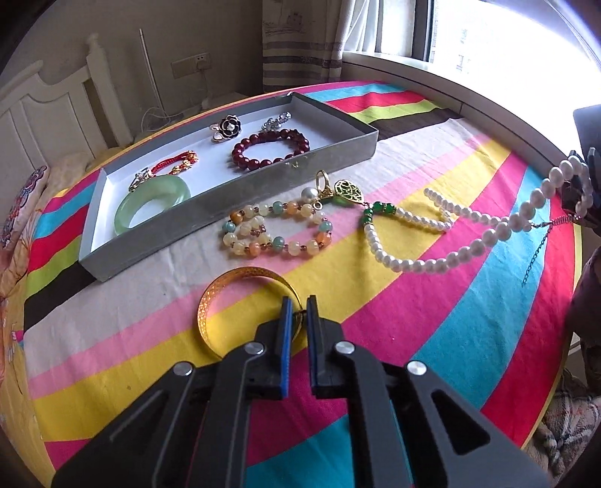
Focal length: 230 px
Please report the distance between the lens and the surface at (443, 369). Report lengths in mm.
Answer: I'd estimate 102 mm.
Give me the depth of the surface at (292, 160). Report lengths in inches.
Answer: Its depth is about 6.7 in.
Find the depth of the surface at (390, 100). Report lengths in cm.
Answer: The camera is 35.6 cm from the surface at (390, 100).
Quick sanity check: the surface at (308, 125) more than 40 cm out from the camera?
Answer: no
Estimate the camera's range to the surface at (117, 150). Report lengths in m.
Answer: About 0.656 m.
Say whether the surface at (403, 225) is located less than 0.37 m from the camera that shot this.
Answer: yes
